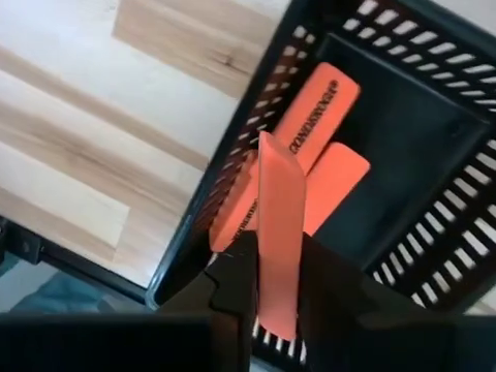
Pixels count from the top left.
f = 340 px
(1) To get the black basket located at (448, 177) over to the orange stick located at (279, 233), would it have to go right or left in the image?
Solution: left
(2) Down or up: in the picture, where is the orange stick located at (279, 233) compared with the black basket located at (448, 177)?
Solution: down
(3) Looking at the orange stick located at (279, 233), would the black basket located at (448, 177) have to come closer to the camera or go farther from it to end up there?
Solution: closer
